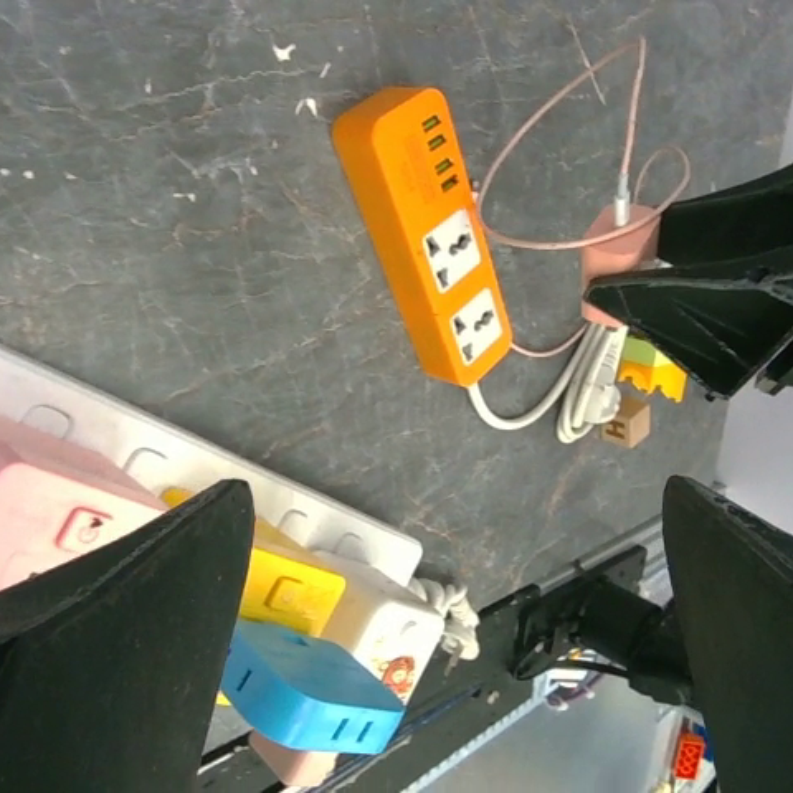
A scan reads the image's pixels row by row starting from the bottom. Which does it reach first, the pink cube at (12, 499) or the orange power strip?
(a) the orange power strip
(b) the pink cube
b
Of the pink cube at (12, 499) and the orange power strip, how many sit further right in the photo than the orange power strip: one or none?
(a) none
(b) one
a
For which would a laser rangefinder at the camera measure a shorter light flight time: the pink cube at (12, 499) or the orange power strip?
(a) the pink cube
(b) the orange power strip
a
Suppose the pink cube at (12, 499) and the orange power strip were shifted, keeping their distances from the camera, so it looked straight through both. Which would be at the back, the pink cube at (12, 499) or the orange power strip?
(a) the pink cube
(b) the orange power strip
b
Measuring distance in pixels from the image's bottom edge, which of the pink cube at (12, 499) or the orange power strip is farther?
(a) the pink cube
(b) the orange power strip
b
